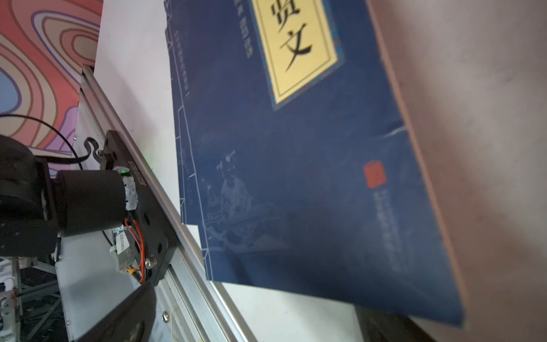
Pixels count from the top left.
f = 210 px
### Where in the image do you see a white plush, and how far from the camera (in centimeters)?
not in frame

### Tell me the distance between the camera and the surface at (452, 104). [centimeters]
8.3 cm

